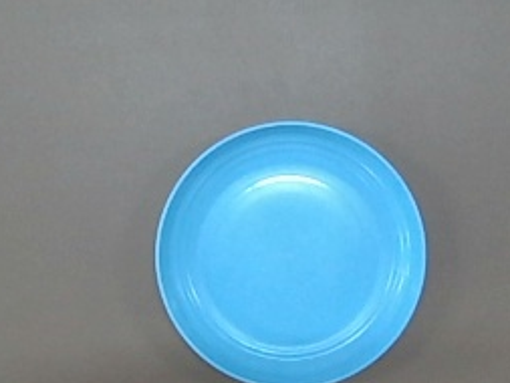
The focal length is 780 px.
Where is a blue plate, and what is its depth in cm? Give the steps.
Pixel: (293, 230)
Opposite edges: (156, 254), (424, 254)
Size in the image = 424 - 156 = 268 px
Actual size ≈ 19.6 cm
Depth = focal length × actual size / size in the image = 780 × 19.6 / 268 = 57.0 cm
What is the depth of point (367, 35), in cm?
57.5
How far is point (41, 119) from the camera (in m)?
0.59
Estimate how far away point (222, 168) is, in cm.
57.5
